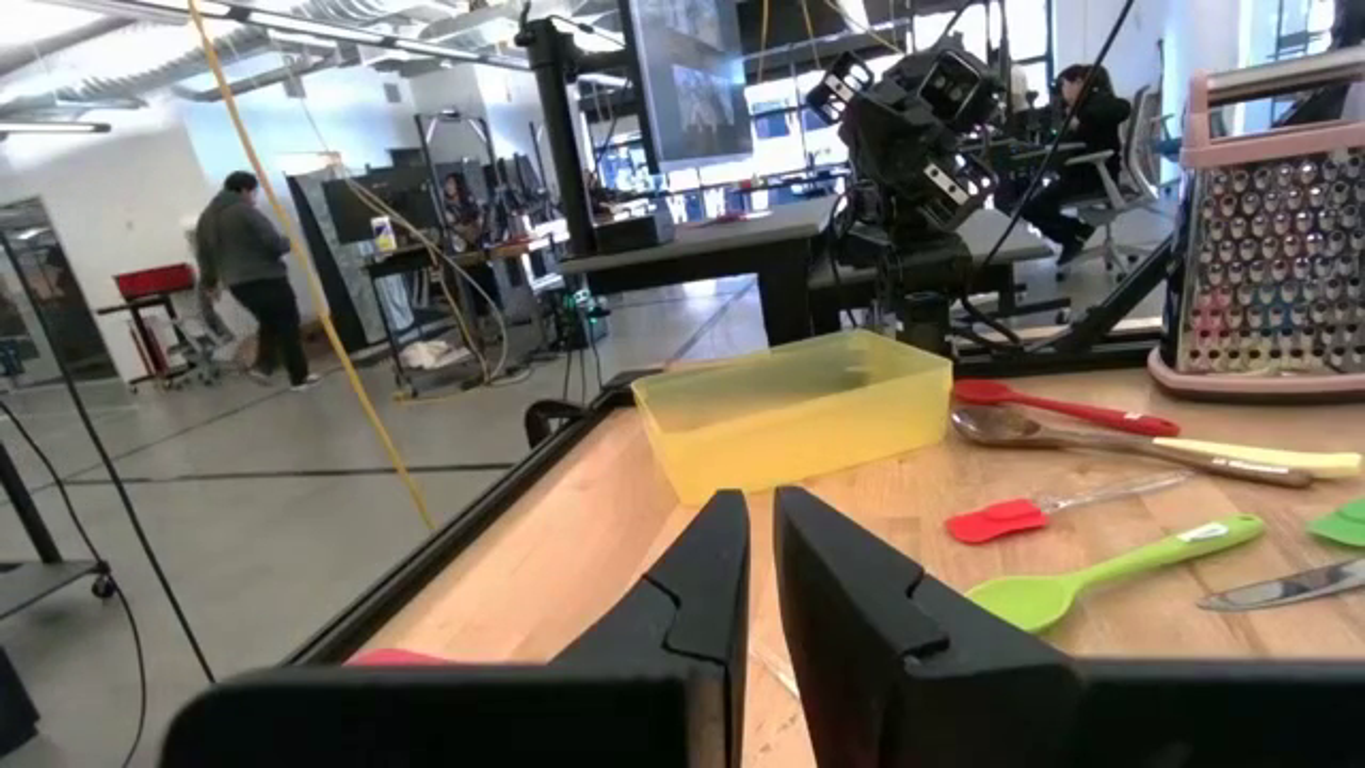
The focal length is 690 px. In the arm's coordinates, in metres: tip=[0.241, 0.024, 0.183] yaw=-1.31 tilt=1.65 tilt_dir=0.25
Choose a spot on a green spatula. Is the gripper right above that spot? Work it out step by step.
Green spatula: at (1026, 598)
Going straight down, the gripper lands: below the image
Error right in the image ≈ 0.138 m
Error up in the image ≈ 0.220 m
Image right, in the arm's axes = (cos(yaw), sin(yaw)) = (cos(-1.31), sin(-1.31)) = (0.258, -0.966)
Image up, in the arm's axes = (-sin(yaw), cos(yaw)) = (0.966, 0.258)
Move = error right · image right + error up · image up = 0.138 · (0.258, -0.966) + 0.220 · (0.966, 0.258) = (0.248, -0.077) m
Goal = tip + move = (0.241, 0.024) + (0.248, -0.077) = (0.489, -0.053) m
Distance to move = √(0.248² + (-0.077)²) = 0.260 m
Lined up (within 0.02 m)? 0.260 ≥ 0.02, so no
